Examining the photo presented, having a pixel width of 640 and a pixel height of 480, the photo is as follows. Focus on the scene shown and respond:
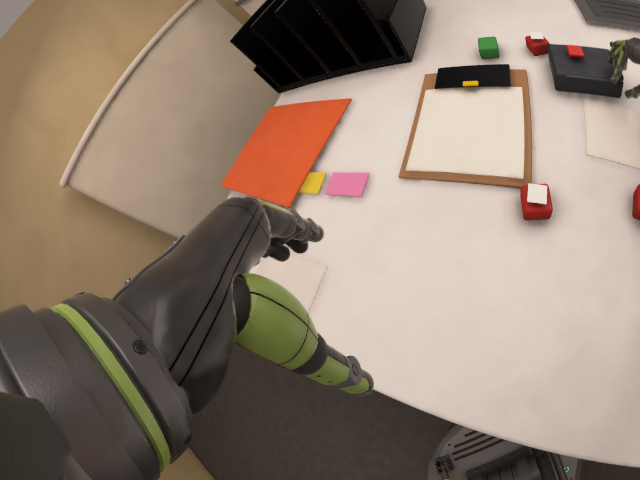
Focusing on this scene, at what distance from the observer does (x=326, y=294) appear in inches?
21.56

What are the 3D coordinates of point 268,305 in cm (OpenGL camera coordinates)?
(-1.8, -2.3, -9.7)

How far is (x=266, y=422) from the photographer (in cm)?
134.4

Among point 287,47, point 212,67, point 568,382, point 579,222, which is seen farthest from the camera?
point 212,67

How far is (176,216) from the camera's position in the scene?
4.891 ft

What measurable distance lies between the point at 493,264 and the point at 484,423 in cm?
24.3

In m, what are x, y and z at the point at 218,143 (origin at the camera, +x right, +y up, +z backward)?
(-0.629, 0.598, -1.612)

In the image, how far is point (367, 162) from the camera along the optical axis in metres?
0.611

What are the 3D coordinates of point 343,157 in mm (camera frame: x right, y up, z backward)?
(56, 198, -661)

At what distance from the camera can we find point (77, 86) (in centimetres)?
101.0

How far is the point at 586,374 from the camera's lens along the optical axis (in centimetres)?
23.6

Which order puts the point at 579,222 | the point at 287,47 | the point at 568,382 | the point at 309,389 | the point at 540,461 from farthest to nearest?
the point at 309,389
the point at 287,47
the point at 540,461
the point at 579,222
the point at 568,382

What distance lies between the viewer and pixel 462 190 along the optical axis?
45.7cm

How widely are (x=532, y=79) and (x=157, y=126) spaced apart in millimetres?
1637

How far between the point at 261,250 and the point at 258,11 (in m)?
1.106

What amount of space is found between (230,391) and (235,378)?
10.4 cm

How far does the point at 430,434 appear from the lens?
891 millimetres

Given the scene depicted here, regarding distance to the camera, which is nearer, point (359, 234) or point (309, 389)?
point (359, 234)

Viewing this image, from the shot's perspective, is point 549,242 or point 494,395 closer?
point 494,395

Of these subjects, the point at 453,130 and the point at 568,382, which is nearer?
the point at 568,382

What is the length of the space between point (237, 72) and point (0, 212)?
1691 mm

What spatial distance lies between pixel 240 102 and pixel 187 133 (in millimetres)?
436

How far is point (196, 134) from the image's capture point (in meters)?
1.489
